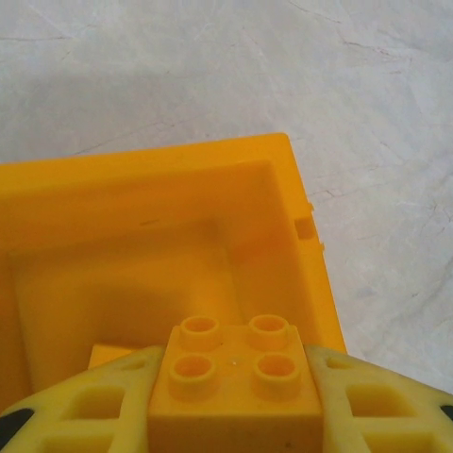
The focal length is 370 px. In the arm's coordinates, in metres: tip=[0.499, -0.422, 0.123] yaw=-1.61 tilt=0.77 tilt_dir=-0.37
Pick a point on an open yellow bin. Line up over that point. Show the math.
Open yellow bin: at (293, 189)
Going straight down, the gripper lands at: (234, 367)
Offset right in the picture ≈ 0.026 m
Offset up in the picture ≈ 0.055 m
Picture right, in the arm's axes = (cos(yaw), sin(yaw)) = (cos(-1.61), sin(-1.61)) = (-0.039, -0.999)
Picture up, in the arm's axes = (-sin(yaw), cos(yaw)) = (0.999, -0.039)
Move = offset right · picture right + offset up · picture up = 0.026 · (-0.039, -0.999) + 0.055 · (0.999, -0.039) = (0.054, -0.028) m
New position = tip + move = (0.499, -0.422) + (0.054, -0.028) = (0.553, -0.450) m
Length of the move = √(0.054² + (-0.028)²) = 0.061 m
Lined up to begin with (within 0.02 m)? 0.061 ≥ 0.02, so no
